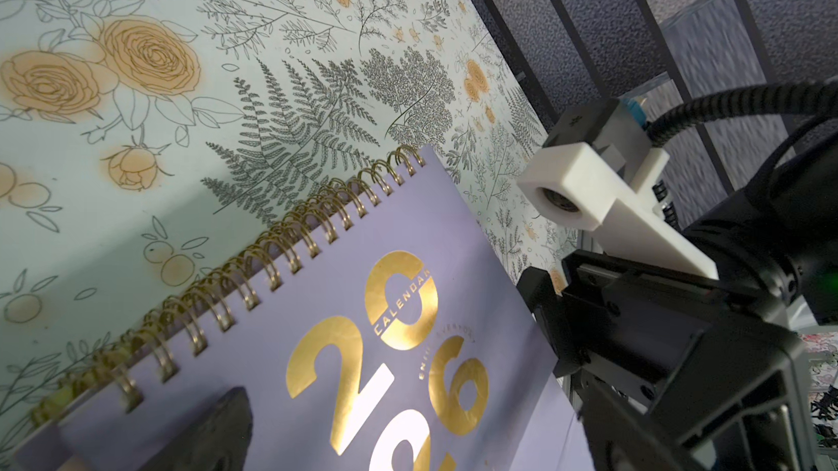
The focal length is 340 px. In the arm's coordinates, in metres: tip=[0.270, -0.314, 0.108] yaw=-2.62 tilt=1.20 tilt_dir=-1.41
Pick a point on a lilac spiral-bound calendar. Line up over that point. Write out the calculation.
Lilac spiral-bound calendar: at (391, 361)
Spot straight below the gripper: (327, 411)
Gap right in the image ≈ 0.023 m
Gap up in the image ≈ 0.018 m
Image right, in the arm's axes = (cos(yaw), sin(yaw)) = (cos(-2.62), sin(-2.62)) = (-0.867, -0.498)
Image up, in the arm's axes = (-sin(yaw), cos(yaw)) = (0.498, -0.867)
Move = gap right × image right + gap up × image up = 0.023 × (-0.867, -0.498) + 0.018 × (0.498, -0.867) = (-0.011, -0.027) m
Target = tip + move = (0.270, -0.314) + (-0.011, -0.027) = (0.259, -0.341) m
Length of the move = √((-0.011)² + (-0.027)²) = 0.029 m
Lined up before moving (within 0.02 m)? 0.029 ≥ 0.02, so no
